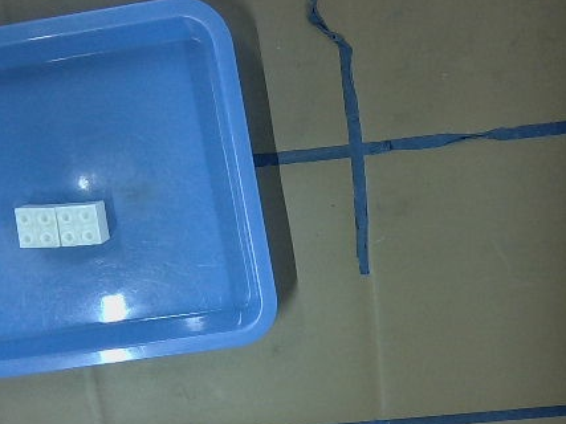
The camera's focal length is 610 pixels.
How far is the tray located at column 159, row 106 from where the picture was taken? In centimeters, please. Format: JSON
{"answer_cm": 48.7}
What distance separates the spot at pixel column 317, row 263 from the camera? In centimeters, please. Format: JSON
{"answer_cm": 49.7}
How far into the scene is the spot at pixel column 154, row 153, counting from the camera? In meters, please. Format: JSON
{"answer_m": 0.495}
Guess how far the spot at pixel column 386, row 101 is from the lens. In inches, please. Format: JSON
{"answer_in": 18.5}
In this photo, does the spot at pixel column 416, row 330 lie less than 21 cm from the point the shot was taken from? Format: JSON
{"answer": false}
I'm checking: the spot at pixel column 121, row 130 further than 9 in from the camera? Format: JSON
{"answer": true}
